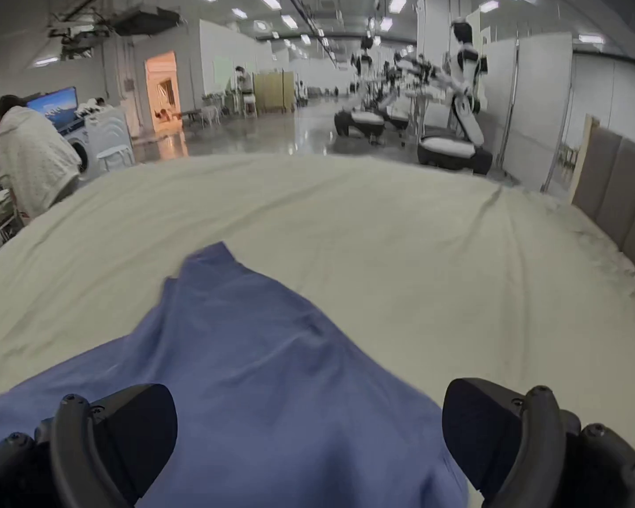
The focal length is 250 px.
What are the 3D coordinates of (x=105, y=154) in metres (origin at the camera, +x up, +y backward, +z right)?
(0.860, -1.494, -1.739)

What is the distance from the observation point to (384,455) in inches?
5.40

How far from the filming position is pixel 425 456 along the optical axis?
5.26 inches

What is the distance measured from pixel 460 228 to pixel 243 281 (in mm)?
372

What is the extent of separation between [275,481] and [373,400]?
97mm

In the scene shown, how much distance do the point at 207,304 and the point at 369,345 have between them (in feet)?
0.57

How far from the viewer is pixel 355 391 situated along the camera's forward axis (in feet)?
0.59

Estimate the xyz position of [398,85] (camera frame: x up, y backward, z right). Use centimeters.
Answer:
(300.4, -371.0, 145.9)

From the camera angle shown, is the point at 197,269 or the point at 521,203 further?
the point at 521,203

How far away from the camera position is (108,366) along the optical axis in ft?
0.57

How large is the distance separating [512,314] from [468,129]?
2.37m

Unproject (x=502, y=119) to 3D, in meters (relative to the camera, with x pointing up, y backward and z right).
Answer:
(1.706, -2.315, 2.316)

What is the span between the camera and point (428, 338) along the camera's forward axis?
224 mm

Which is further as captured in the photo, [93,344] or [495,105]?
[495,105]

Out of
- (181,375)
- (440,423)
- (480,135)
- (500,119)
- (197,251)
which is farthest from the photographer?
(500,119)

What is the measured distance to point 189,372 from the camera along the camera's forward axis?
185 millimetres

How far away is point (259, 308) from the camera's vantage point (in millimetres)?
253

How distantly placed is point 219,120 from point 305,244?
7.16 m

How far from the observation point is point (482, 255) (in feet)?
1.11

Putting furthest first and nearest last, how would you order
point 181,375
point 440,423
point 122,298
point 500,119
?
point 500,119 → point 122,298 → point 181,375 → point 440,423

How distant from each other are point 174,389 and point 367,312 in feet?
0.65

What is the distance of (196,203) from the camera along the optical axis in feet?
1.54

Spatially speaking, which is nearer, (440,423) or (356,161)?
(440,423)
